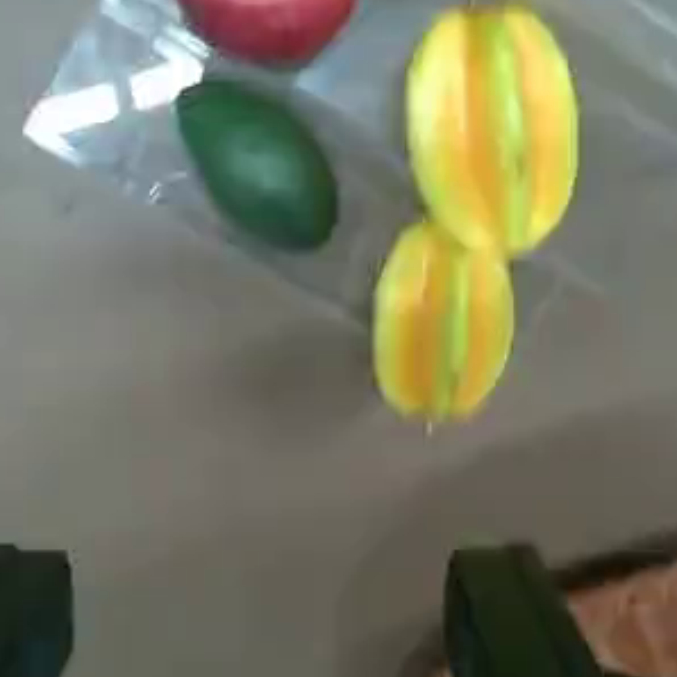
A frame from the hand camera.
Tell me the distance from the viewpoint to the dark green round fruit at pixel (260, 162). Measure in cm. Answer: 40 cm.
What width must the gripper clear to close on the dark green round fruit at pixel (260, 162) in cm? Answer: 5 cm.
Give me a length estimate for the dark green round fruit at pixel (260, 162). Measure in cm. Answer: 9 cm.
